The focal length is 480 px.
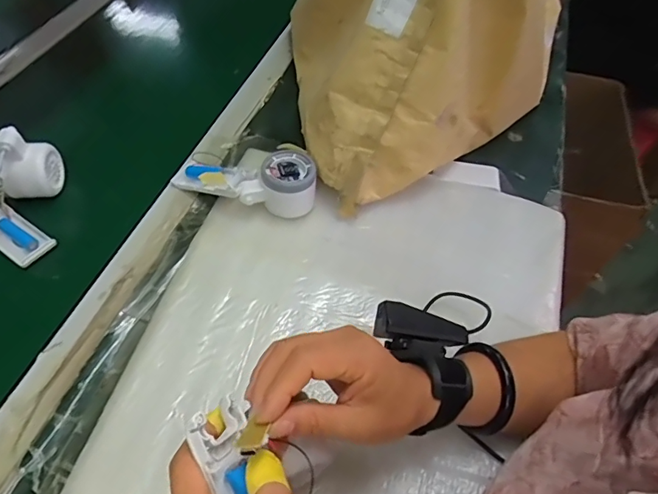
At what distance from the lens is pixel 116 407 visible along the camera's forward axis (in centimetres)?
39.6

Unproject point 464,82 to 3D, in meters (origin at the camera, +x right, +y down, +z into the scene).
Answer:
(0.145, -0.176, 0.511)

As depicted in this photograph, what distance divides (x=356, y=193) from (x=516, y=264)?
0.624 feet

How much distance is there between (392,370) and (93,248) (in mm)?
432

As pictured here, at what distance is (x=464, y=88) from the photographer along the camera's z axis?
1.691 feet

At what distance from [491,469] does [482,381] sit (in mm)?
80

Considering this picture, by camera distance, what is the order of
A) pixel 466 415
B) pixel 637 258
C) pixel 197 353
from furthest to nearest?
1. pixel 637 258
2. pixel 197 353
3. pixel 466 415

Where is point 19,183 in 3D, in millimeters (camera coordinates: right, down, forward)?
(-329, -67, 507)

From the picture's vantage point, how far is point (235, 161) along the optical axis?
0.58m

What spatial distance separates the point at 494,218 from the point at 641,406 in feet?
1.03

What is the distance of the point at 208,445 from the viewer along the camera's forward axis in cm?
26.6

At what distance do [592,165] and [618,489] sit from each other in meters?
1.30

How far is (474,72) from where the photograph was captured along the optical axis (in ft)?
1.69

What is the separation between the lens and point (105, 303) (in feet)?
1.51

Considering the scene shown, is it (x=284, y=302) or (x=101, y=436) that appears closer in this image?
(x=101, y=436)

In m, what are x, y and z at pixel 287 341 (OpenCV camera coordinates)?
(-0.025, 0.058, 0.293)

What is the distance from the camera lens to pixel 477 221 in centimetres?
54.7

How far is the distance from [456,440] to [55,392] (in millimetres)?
338

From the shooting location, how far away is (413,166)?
0.52 m

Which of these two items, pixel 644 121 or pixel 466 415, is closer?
pixel 466 415

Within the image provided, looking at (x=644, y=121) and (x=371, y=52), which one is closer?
(x=371, y=52)

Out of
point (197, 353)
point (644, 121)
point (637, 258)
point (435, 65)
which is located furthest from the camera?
point (637, 258)

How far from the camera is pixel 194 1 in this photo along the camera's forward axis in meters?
1.24
